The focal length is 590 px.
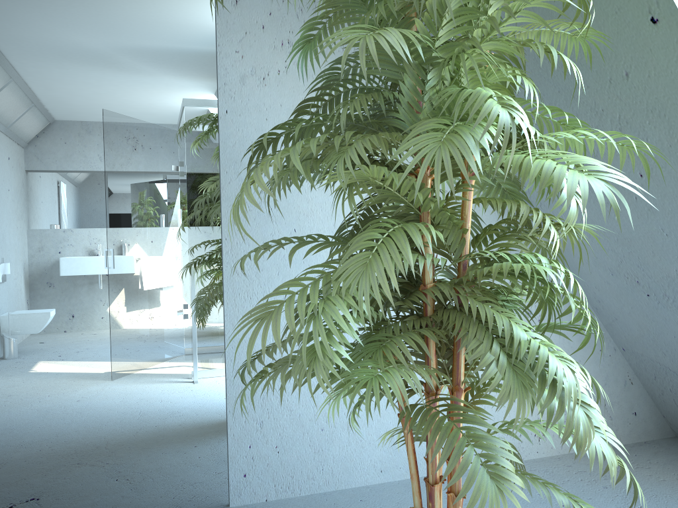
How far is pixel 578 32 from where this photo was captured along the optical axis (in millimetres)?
1405

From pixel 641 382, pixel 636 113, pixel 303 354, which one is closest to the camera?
pixel 303 354

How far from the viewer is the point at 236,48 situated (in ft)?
7.45

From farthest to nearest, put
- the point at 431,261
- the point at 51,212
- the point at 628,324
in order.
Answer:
the point at 628,324, the point at 51,212, the point at 431,261

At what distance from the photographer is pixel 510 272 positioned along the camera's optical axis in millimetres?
1285

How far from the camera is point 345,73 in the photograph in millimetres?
1674

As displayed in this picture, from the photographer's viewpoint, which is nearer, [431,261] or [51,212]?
[431,261]

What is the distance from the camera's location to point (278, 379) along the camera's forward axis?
2345mm

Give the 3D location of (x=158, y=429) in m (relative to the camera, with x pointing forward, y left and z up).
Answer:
(2.22, 0.68, -0.67)

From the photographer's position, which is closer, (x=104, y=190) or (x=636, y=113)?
(x=636, y=113)

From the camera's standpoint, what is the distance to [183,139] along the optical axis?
2.23 meters

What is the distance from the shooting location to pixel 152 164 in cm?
220

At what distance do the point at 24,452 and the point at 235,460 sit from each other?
0.75 metres

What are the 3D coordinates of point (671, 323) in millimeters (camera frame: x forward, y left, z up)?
(2384, -1351, -281)

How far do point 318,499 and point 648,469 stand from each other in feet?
4.76

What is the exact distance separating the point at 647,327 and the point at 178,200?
2.04 m

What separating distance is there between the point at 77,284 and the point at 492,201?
1528 mm

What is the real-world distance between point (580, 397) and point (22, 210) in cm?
190

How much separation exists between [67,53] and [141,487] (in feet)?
5.30

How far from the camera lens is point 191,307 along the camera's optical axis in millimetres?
2253

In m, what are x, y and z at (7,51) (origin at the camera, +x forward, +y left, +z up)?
(2.05, 1.16, 0.71)

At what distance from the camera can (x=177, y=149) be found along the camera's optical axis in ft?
7.30
